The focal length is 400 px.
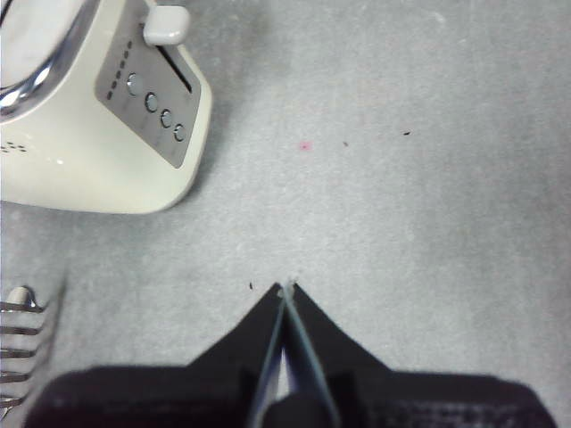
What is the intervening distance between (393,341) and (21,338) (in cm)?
32.5

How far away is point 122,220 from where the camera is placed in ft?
1.25

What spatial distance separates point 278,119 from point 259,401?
1.065ft

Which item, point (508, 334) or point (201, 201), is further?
point (201, 201)

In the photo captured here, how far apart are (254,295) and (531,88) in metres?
0.29

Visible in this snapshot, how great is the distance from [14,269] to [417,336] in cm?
37.2

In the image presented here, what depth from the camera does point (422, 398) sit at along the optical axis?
2.15 inches

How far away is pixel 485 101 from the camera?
340mm

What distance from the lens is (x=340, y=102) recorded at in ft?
1.22

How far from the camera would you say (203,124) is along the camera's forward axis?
1.167 ft

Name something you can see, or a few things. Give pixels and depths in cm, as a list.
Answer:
- toaster [98,134]: 24.7 cm
- pale knob [166,24]: 25.6 cm

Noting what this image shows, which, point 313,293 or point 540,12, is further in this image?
point 540,12

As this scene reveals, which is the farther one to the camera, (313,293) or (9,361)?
(9,361)

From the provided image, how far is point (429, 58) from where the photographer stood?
0.36 m

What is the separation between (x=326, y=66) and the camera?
38.6cm

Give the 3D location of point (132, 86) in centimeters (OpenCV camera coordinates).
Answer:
(-10.4, -8.2, 26.2)

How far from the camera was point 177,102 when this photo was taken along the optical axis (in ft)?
1.02

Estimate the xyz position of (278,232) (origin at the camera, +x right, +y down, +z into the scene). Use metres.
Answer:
(-0.012, 0.017, 0.344)
